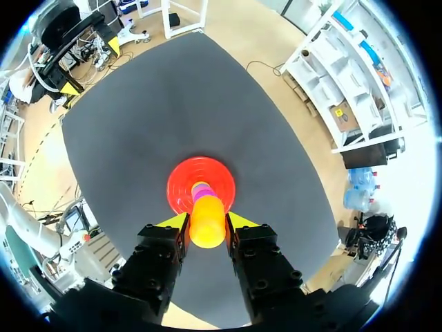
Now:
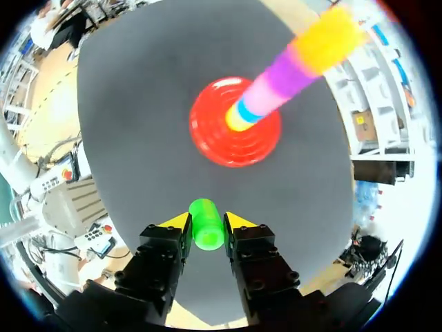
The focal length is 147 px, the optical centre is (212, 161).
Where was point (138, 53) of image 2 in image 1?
[114, 139]
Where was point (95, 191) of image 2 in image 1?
[109, 241]
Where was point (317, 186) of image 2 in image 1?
[284, 217]
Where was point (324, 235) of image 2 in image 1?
[304, 248]
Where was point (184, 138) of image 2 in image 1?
[168, 211]
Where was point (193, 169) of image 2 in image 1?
hidden
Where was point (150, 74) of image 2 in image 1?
[129, 162]
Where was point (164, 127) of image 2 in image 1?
[153, 205]
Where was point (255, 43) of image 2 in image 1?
[209, 105]
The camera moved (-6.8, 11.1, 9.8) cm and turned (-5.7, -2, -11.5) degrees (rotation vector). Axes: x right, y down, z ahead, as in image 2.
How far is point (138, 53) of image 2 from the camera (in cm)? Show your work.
In image 1: (114, 139)
Lens distortion: too large to triangulate
Depth by eye ~ 24.7 cm
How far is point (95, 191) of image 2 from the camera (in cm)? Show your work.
In image 1: (109, 241)
Lens distortion: too large to triangulate
Depth by eye ~ 42.4 cm
